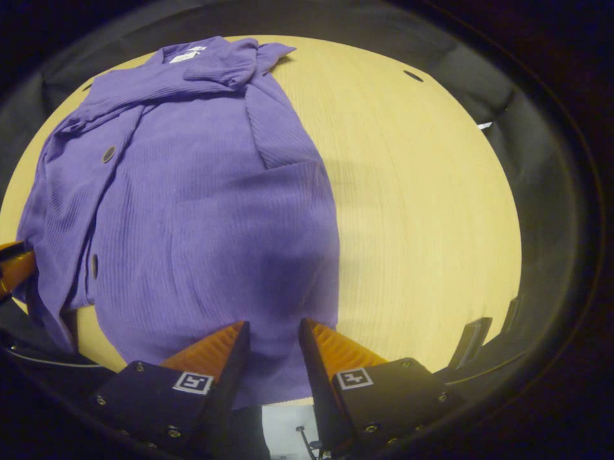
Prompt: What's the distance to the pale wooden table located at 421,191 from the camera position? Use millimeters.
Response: 187

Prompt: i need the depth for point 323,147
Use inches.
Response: 7.0

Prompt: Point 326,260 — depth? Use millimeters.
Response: 141

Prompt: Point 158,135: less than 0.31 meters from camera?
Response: Yep

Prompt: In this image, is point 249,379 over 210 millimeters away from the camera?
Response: Nope

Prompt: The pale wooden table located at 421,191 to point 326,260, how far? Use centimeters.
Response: 13.5

